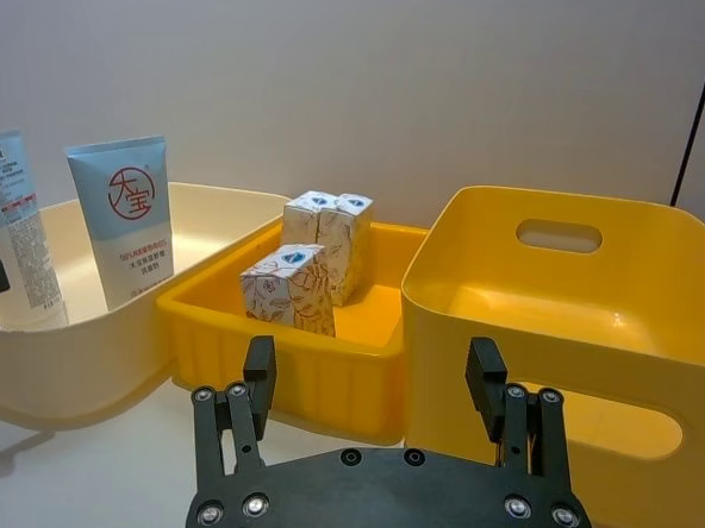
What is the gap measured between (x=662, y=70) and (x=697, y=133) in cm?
6.4

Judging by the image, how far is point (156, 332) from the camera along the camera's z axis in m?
0.340

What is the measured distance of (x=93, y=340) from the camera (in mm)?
294

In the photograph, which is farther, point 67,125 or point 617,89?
point 67,125

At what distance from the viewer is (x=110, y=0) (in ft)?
1.831

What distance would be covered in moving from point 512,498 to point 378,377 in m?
0.175

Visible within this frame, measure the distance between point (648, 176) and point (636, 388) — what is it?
30.6 cm

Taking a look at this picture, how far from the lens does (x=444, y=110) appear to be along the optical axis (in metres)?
0.475

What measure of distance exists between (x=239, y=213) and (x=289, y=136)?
12.1 centimetres

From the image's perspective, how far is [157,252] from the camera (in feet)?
1.172

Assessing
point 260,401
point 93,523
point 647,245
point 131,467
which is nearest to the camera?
point 260,401

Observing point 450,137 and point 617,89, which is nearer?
point 617,89

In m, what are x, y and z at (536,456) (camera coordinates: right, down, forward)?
(0.054, 0.056, 0.137)

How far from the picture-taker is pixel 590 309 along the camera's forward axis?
482mm

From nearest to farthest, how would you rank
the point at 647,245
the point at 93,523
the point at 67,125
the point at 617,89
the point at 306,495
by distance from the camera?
1. the point at 306,495
2. the point at 93,523
3. the point at 617,89
4. the point at 647,245
5. the point at 67,125

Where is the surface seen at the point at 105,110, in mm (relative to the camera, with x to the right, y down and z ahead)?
(-336, -210, 622)

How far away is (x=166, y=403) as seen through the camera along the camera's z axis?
0.336m

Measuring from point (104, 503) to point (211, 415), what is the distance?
0.599ft

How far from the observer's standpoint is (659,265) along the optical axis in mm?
436

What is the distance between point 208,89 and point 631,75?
447 mm

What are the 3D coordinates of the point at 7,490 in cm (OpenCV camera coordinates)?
(-20.0, 13.2, 26.7)

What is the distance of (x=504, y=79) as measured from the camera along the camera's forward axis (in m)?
0.447

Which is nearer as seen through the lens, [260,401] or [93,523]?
[260,401]
